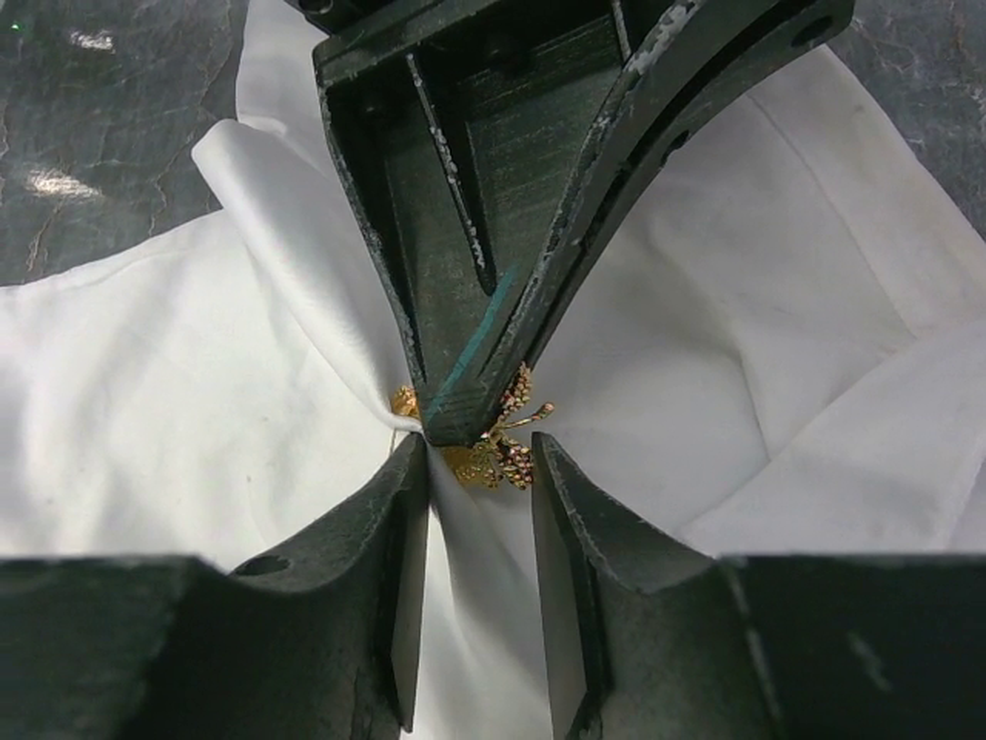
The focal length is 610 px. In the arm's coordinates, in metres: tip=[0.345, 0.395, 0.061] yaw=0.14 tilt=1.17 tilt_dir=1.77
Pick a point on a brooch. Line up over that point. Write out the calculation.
Brooch: at (507, 447)
Going straight down, the gripper lands at: (482, 455)
Gap right in the image ≈ 0.006 m
Gap up in the image ≈ 0.004 m
Image right, in the arm's axes = (cos(yaw), sin(yaw)) = (cos(0.14), sin(0.14)) = (0.990, 0.140)
Image up, in the arm's axes = (-sin(yaw), cos(yaw)) = (-0.140, 0.990)
Move = gap right · image right + gap up · image up = 0.006 · (0.990, 0.140) + 0.004 · (-0.140, 0.990) = (0.005, 0.005) m
New position = tip + move = (0.345, 0.395) + (0.005, 0.005) = (0.350, 0.400) m
Length of the move = √(0.005² + 0.005²) = 0.007 m
Lined up before moving (within 0.02 m)? 0.007 < 0.02, so yes
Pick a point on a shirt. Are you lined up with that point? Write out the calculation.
Shirt: at (187, 387)
Going straight down, the gripper lands at: (482, 455)
Gap right in the image ≈ -0.115 m
Gap up in the image ≈ 0.035 m
Image right, in the arm's axes = (cos(yaw), sin(yaw)) = (cos(0.14), sin(0.14)) = (0.990, 0.140)
Image up, in the arm's axes = (-sin(yaw), cos(yaw)) = (-0.140, 0.990)
Move = gap right · image right + gap up · image up = -0.115 · (0.990, 0.140) + 0.035 · (-0.140, 0.990) = (-0.119, 0.019) m
New position = tip + move = (0.345, 0.395) + (-0.119, 0.019) = (0.226, 0.414) m
Length of the move = √((-0.119)² + 0.019²) = 0.121 m
Lined up (within 0.02 m)? 0.121 ≥ 0.02, so no
